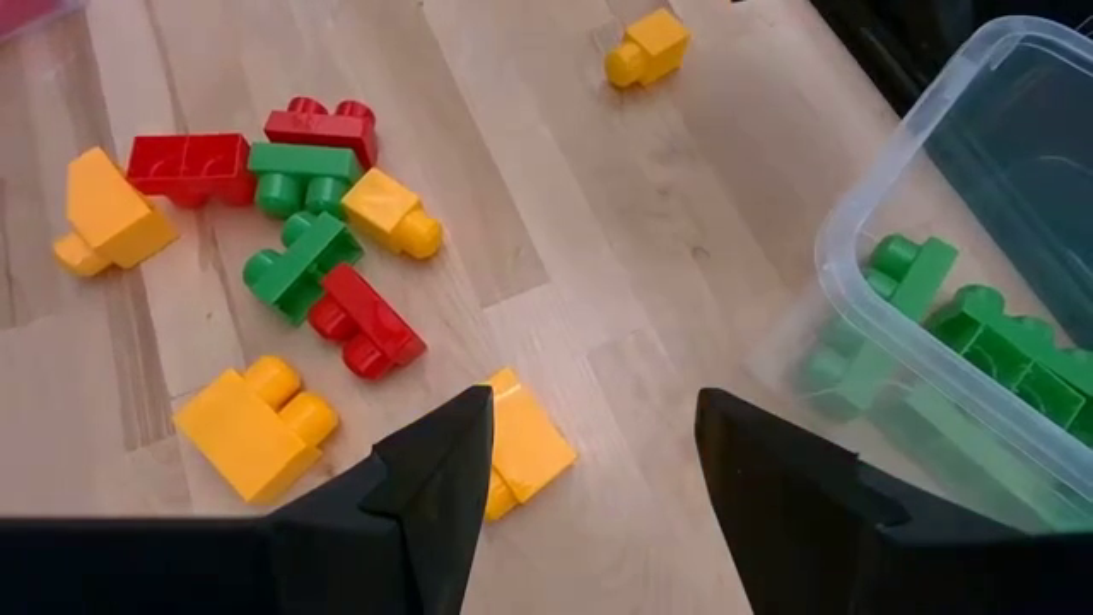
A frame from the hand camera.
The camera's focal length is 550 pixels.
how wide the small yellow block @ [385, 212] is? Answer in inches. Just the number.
1.5

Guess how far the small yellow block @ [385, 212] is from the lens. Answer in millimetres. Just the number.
331

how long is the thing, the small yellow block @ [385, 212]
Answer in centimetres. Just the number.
6.3

